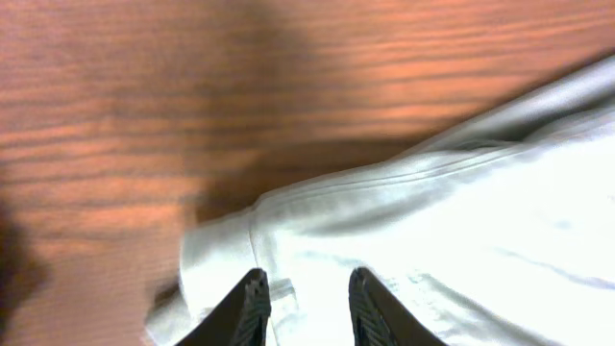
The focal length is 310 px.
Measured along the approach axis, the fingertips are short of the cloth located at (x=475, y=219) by 9.2 cm.
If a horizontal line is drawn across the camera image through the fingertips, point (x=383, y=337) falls below it.
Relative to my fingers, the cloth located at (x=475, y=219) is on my right.
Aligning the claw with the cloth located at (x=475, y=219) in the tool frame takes 10.4 cm to the right and 3.9 cm down.
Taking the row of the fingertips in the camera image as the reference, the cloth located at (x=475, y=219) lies above it.
